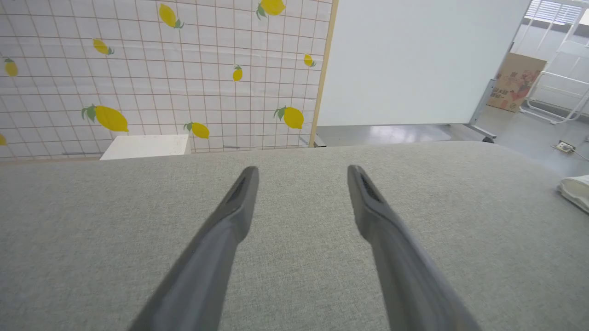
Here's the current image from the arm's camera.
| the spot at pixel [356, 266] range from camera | 188 millimeters |
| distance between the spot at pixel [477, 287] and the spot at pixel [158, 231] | 282 millimeters |
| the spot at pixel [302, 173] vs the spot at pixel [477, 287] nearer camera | The spot at pixel [477, 287] |
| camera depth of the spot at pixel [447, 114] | 1279 millimeters |
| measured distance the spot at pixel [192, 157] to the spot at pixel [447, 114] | 1428 millimeters |
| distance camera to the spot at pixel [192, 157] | 306 millimeters |
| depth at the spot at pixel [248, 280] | 169 millimeters |
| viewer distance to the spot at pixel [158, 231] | 196 millimeters |
